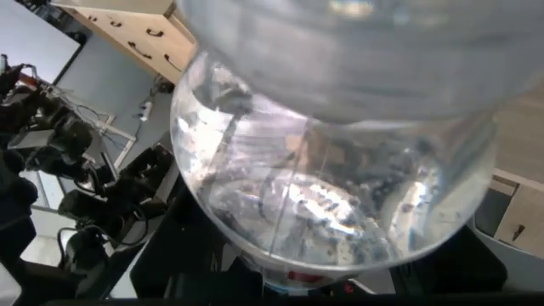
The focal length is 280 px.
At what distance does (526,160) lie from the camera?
44.9cm

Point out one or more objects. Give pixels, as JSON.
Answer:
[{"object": "clear bottle", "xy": [340, 153]}]
